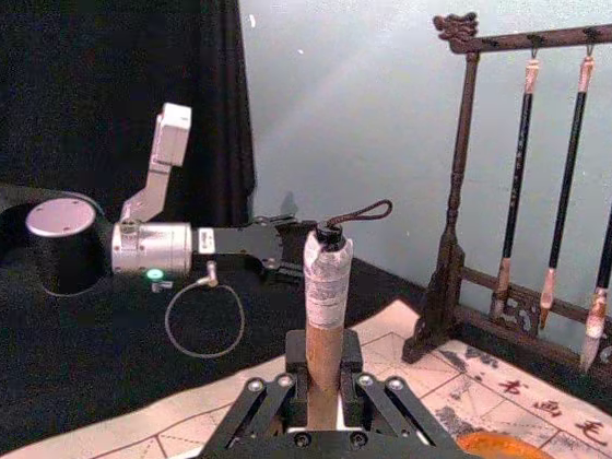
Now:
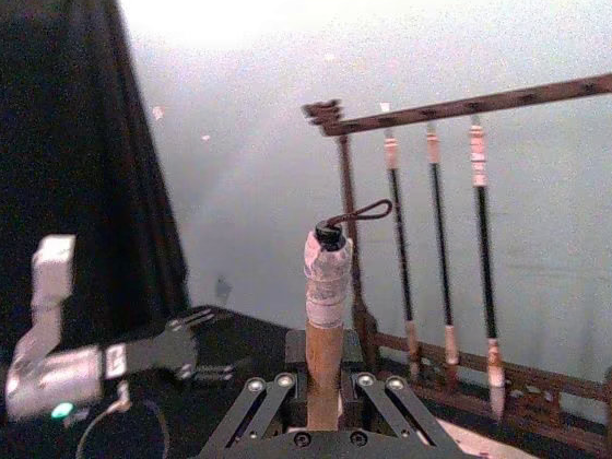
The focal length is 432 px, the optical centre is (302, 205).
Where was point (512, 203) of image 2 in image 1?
out of view
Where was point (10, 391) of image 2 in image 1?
[115, 244]
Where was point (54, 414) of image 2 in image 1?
[149, 275]
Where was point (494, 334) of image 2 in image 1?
[605, 284]
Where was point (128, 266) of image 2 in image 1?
[201, 171]
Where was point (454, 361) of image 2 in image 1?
[547, 305]
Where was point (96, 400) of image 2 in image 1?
[186, 272]
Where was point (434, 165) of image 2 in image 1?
[583, 94]
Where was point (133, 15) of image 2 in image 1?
out of view
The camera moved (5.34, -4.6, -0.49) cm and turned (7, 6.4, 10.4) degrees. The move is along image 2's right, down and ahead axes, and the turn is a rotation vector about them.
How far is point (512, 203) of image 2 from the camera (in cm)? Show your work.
Match in image 1: out of view, so can't triangulate
Depth ≈ 47.1 cm
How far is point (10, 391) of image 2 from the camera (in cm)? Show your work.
Match in image 1: (115, 244)
Lens distortion: small
Without the rotation = (115, 244) rotated by (-7, -6.4, -10.4) degrees = (65, 343)
Shift in x = 65 − 10 = 55 px
Pixels from centre = 65 − 302 = -237 px
Depth = (focal length × move right − pixels from centre × move ahead) / shift = (432 × 5.34 − (-237) × (-0.49)) / 55 = (2306.88 − 116.13) / 55 = 2190.75 / 55 = 39.8 cm
